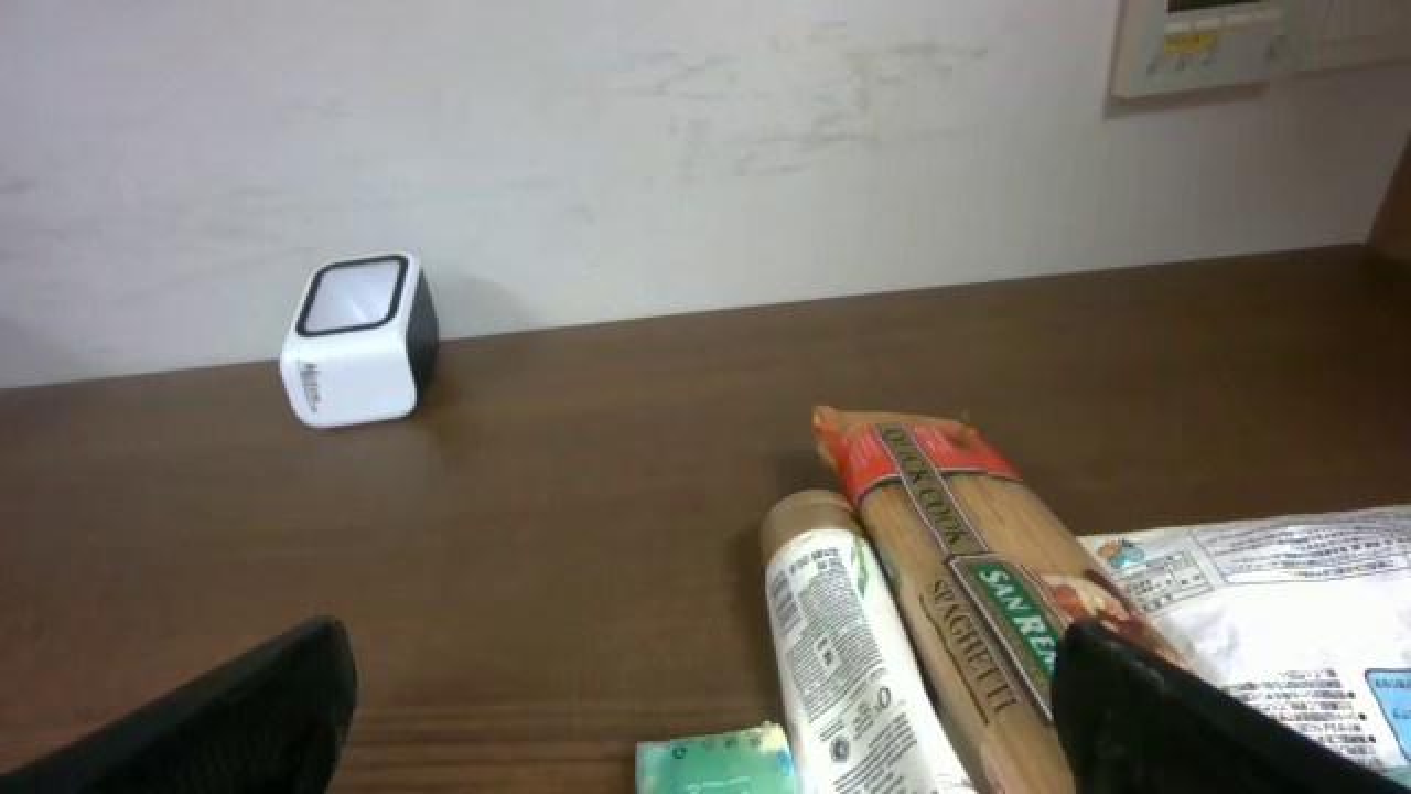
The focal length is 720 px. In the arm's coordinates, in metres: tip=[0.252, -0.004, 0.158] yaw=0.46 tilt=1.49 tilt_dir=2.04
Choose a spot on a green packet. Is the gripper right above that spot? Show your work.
Green packet: at (737, 762)
Spot straight below the gripper: below the image
Offset right in the image ≈ -0.004 m
Offset up in the image ≈ 0.080 m
Image right, in the arm's axes = (cos(yaw), sin(yaw)) = (cos(0.46), sin(0.46)) = (0.896, 0.444)
Image up, in the arm's axes = (-sin(yaw), cos(yaw)) = (-0.444, 0.896)
Move = offset right × image right + offset up × image up = -0.004 × (0.896, 0.444) + 0.080 × (-0.444, 0.896) = (-0.039, 0.070) m
Goal = tip + move = (0.252, -0.004) + (-0.039, 0.070) = (0.213, 0.066) m
Distance to move = √((-0.039)² + 0.070²) = 0.080 m
Lined up (within 0.02 m)? 0.080 ≥ 0.02, so no
